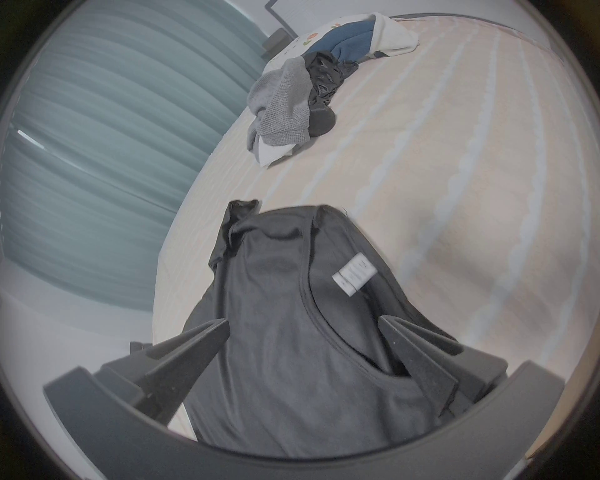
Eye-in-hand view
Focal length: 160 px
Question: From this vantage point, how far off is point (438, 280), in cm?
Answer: 9.9

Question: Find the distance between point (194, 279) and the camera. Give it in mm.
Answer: 371

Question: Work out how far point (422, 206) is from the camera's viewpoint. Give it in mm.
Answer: 122

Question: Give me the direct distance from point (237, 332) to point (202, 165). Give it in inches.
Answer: 55.3

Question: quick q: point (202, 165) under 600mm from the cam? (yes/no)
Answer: No

